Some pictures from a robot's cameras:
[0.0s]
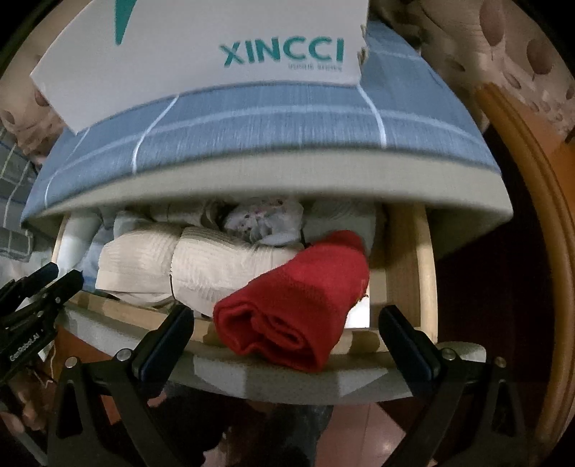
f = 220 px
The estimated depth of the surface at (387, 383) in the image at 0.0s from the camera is 8.8 centimeters.
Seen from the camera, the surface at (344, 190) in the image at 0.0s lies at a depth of 8.4 centimeters.
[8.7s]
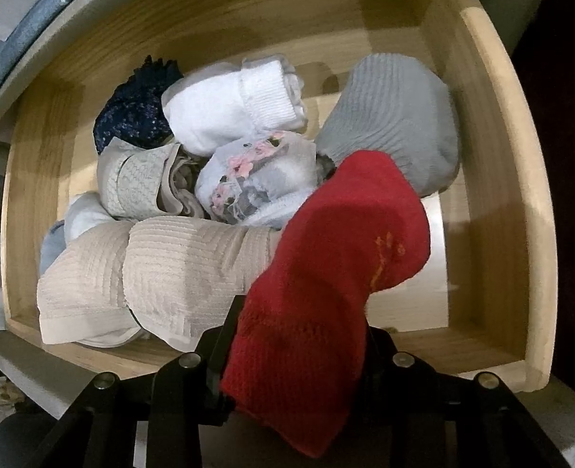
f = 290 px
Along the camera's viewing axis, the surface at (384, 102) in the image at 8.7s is 12.7 centimeters out.
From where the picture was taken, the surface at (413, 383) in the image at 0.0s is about 6.4 centimeters away.
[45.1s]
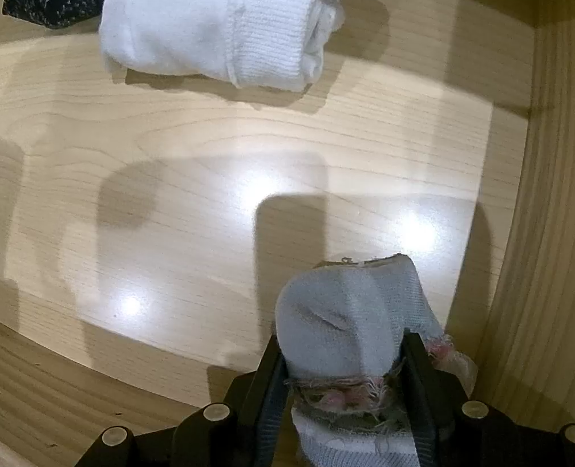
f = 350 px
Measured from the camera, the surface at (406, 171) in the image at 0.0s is 8.4 centimeters away.
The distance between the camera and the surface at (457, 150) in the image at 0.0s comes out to 8.2 centimeters.
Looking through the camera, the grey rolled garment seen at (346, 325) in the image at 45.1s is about 9.4 centimeters away.
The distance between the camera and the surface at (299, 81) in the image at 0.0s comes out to 10.7 centimeters.
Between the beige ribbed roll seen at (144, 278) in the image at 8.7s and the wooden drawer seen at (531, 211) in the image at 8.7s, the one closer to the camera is the wooden drawer.
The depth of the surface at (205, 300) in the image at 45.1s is 13.5 centimeters.
